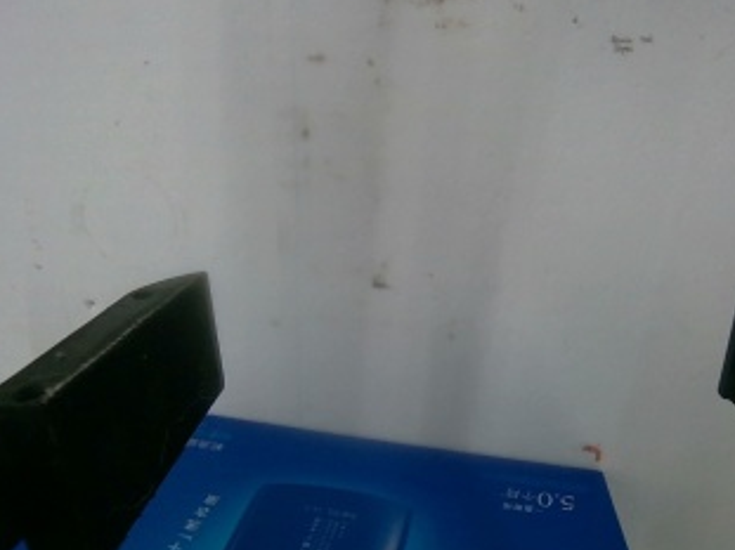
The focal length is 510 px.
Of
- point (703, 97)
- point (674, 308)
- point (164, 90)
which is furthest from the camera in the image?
point (164, 90)

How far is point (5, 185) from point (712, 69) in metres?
0.33

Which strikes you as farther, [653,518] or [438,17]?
[653,518]

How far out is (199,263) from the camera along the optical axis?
0.862 feet

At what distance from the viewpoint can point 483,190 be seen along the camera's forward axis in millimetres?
222

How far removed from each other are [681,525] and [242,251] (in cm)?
26.2

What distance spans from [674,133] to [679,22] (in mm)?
42

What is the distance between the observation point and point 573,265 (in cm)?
22.3

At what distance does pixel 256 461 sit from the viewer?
0.25m

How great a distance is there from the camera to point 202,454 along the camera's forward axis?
254 mm

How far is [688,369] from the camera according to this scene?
224mm

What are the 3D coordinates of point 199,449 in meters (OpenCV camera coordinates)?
(-0.080, 0.085, 0.257)

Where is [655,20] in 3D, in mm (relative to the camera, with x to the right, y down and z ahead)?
(113, -100, 190)

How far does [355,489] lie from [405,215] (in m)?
0.12

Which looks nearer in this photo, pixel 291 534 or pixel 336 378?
pixel 291 534

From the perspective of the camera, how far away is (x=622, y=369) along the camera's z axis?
0.23m

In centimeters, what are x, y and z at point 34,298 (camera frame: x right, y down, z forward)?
(-17.6, 1.3, 29.0)

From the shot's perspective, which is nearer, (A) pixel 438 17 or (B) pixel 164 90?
(A) pixel 438 17

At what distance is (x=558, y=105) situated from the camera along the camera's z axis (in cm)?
20.6

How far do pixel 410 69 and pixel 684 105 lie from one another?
4.46 inches

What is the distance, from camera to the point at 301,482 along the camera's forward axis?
236mm

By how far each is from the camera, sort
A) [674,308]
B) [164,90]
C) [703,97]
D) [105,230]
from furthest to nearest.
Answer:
[105,230] → [164,90] → [674,308] → [703,97]

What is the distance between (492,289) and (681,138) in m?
0.10
